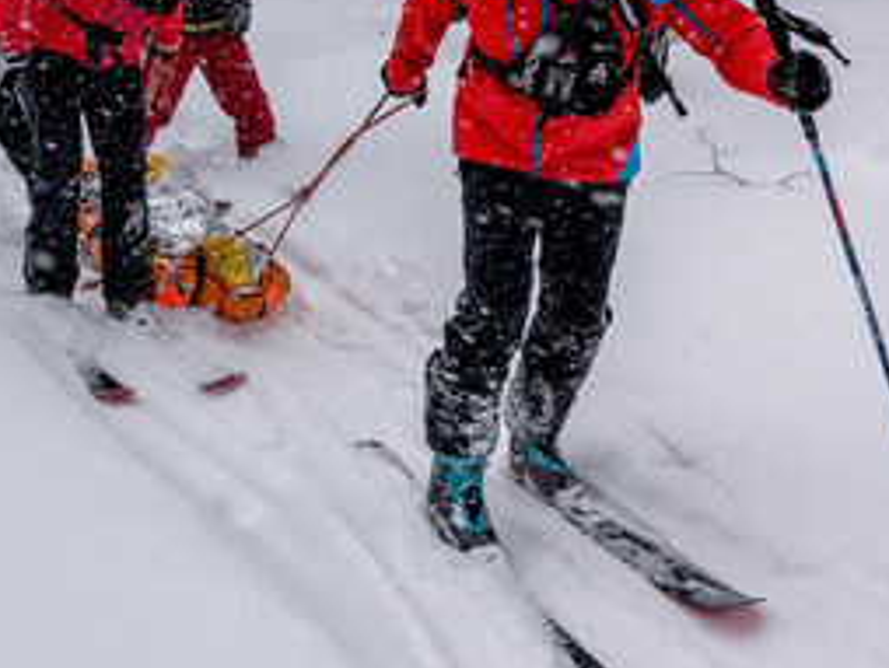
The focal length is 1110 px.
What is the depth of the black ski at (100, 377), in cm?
377.6
